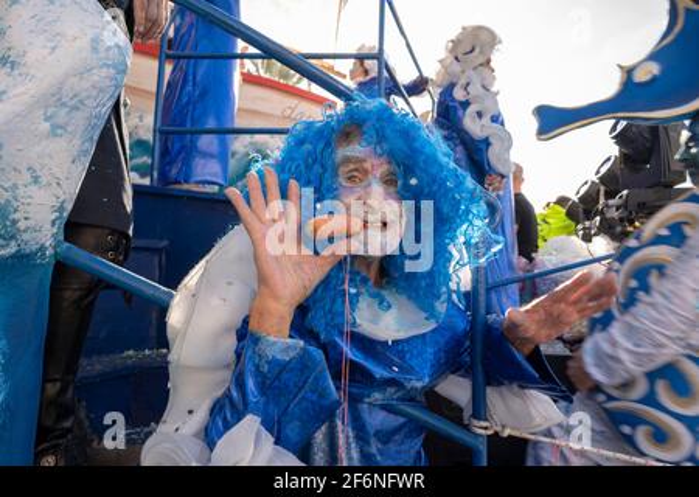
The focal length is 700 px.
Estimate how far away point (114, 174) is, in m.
1.59
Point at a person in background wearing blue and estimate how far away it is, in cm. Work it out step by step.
Position in the image: (479, 142)
Edge pixels: (460, 33), (510, 306)
Span in pixels = sqrt((510 - 460)^2 + (306 - 33)^2) = 278 px
True span ≈ 96.0 cm
Depth = focal length * true span / span in pixels = 700 * 96.0 / 278 = 241.7 cm
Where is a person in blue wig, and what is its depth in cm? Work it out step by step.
Position in the image: (347, 305)
Edge pixels: (142, 454), (486, 207)
Span in pixels = sqrt((486 - 142)^2 + (454 - 207)^2) = 423 px
True span ≈ 86.7 cm
Depth = focal length * true span / span in pixels = 700 * 86.7 / 423 = 143.5 cm
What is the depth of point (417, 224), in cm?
160.8
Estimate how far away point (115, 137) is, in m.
1.63
